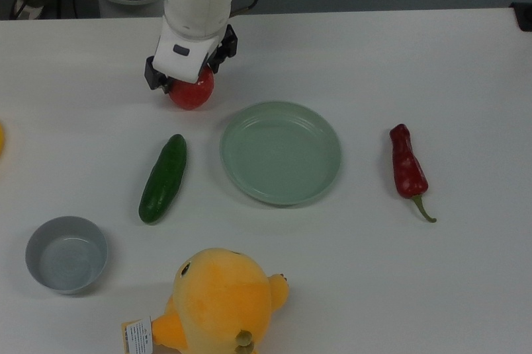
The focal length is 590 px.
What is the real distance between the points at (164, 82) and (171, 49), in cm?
15.3
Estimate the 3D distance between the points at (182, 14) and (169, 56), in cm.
6.7
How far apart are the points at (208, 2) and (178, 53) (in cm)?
10.0
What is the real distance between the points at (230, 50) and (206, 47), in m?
0.162
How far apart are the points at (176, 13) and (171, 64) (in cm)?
6.8
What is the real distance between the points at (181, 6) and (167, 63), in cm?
8.9
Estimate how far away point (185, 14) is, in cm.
72.0
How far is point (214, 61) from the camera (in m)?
0.924
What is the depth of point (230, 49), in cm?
92.0
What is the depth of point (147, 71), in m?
0.914
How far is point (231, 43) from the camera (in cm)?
90.4
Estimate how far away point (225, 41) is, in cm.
90.5
